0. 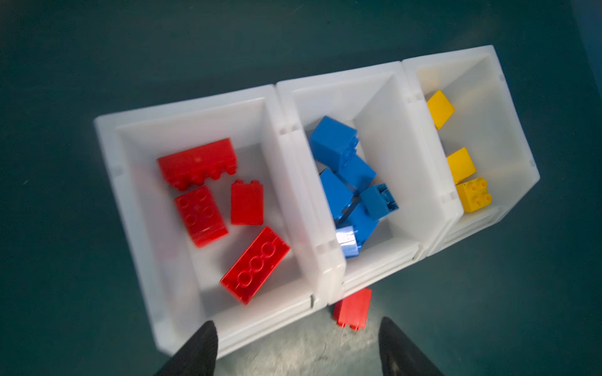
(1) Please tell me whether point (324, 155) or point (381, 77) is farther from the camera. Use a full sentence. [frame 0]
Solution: Given point (324, 155) and point (381, 77), the farther one from the lens is point (324, 155).
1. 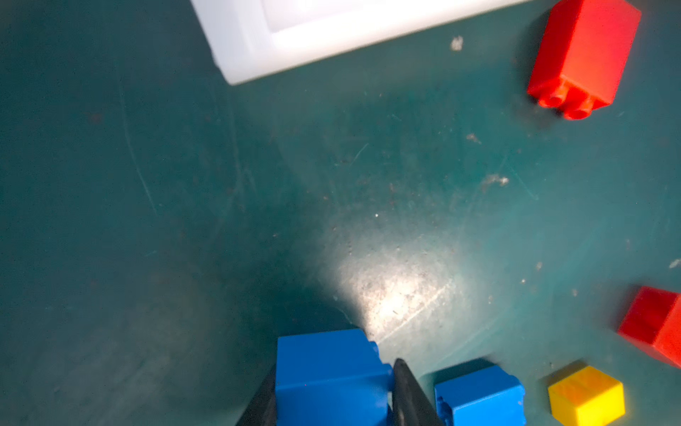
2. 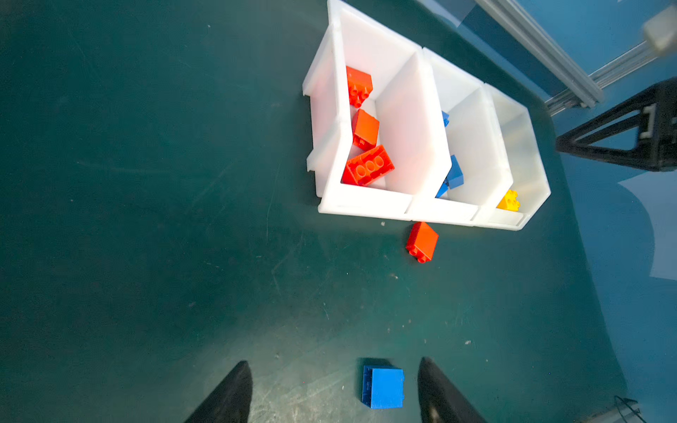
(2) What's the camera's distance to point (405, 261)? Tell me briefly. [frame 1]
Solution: The depth at point (405, 261) is 4.4 inches.
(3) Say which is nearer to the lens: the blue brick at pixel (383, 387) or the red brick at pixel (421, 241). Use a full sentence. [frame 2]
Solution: Between the blue brick at pixel (383, 387) and the red brick at pixel (421, 241), the one closer to the camera is the blue brick.
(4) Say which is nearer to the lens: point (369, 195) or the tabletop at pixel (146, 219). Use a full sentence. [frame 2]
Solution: Checking point (369, 195) against the tabletop at pixel (146, 219), the one with less depth is the tabletop at pixel (146, 219).
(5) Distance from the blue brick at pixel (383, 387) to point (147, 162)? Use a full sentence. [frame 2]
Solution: A string stretched from point (147, 162) to the blue brick at pixel (383, 387) would measure 10.7 inches.
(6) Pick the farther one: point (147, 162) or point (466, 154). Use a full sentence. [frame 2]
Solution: Between point (147, 162) and point (466, 154), the greater distance from the camera belongs to point (466, 154).
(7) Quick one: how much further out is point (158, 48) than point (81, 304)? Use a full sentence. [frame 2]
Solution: Measured from the camera, point (158, 48) sits behind point (81, 304) by 2.2 inches.
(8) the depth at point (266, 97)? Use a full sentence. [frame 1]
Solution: From where the picture was taken, point (266, 97) is about 3.7 inches away.
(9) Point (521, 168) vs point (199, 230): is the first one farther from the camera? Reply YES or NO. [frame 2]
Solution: YES
